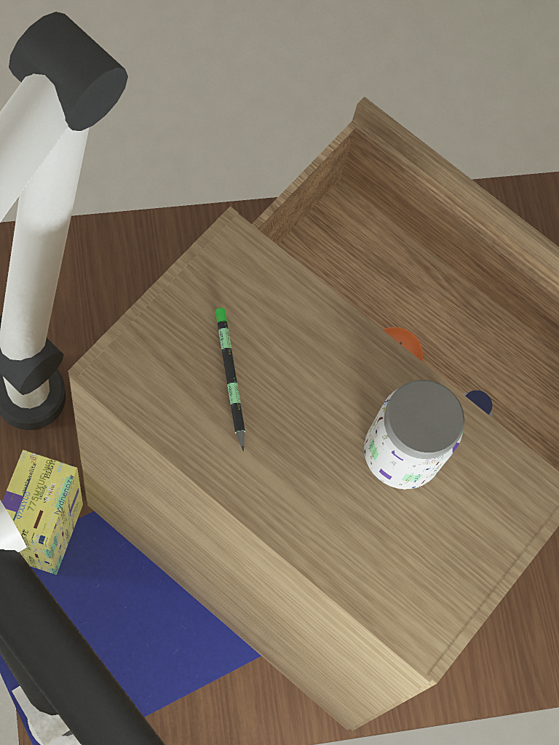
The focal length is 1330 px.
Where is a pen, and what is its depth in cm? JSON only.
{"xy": [231, 375], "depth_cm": 124.0}
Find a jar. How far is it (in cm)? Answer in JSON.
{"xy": [414, 433], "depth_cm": 113.3}
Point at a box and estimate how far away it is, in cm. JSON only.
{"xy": [44, 508], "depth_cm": 150.3}
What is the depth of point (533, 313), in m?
1.440
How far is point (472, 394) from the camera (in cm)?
133.8
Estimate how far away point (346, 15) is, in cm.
301.4
